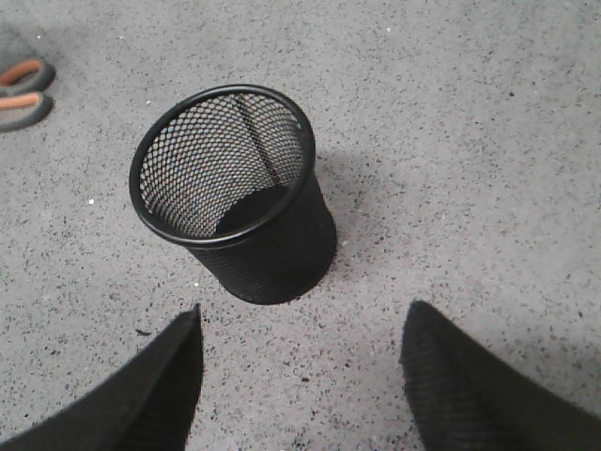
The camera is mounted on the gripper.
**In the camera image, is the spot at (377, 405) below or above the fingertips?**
below

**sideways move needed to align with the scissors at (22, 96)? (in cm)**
24.1 to the left

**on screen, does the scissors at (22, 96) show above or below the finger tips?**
above

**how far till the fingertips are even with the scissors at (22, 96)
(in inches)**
12.5

